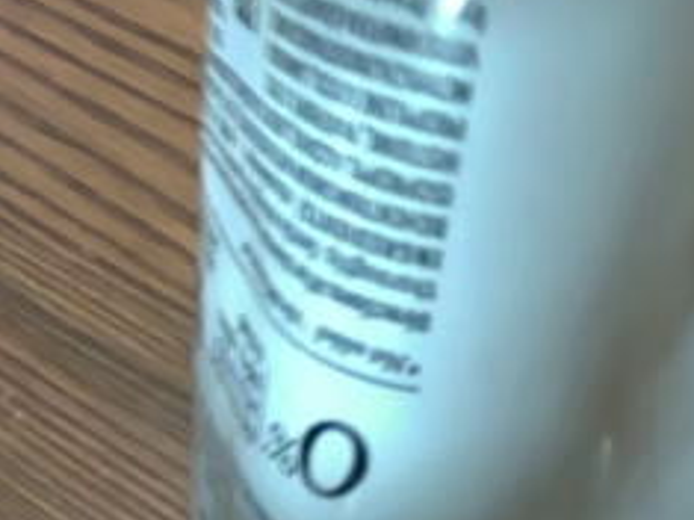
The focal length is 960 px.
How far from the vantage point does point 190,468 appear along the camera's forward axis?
152mm

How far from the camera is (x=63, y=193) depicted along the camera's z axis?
0.477ft

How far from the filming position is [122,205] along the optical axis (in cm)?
14.0

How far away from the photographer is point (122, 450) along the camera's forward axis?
0.521ft

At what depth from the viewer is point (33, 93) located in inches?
5.57

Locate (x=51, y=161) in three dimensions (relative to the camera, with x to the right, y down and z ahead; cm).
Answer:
(-4.2, -1.4, 14.4)

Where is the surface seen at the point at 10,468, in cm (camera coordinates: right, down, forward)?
(-5.9, 3.7, 17.7)

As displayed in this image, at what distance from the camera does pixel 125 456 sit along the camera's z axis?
0.159 metres

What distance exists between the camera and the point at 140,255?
142mm

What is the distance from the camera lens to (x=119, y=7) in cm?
12.8

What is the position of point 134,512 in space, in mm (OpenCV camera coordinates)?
(-35, 42, 163)

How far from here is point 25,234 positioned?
0.152 metres
